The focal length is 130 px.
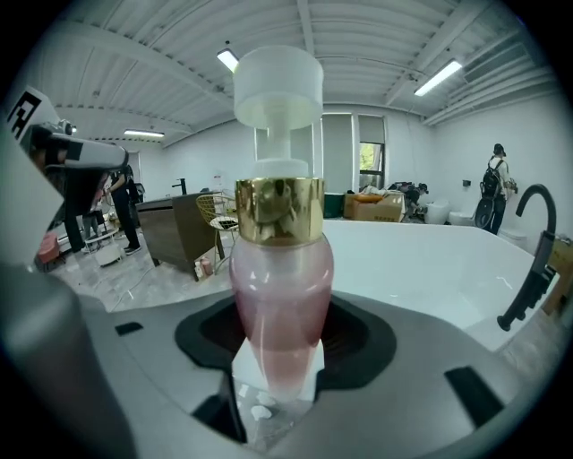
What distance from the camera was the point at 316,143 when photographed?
2904mm

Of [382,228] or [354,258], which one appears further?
[382,228]

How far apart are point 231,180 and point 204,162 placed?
3.758 ft

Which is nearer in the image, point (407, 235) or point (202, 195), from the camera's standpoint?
point (407, 235)

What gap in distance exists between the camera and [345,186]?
308.7 cm

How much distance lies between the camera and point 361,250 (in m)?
0.529

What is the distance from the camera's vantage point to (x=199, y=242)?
1.077 m

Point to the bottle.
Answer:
[278, 296]

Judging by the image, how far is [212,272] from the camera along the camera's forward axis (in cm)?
117.2

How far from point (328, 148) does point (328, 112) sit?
88.4 cm

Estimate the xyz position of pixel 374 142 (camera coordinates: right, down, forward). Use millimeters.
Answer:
(2087, -1977, 2597)

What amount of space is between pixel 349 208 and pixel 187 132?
495.2cm

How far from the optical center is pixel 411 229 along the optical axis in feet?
1.932

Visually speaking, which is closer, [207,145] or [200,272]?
[200,272]

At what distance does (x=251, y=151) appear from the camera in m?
3.211

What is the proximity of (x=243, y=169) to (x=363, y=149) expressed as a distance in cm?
309.5

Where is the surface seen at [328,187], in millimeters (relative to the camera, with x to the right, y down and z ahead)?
(1016, -945, 3201)

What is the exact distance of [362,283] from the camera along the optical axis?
45.5 centimetres
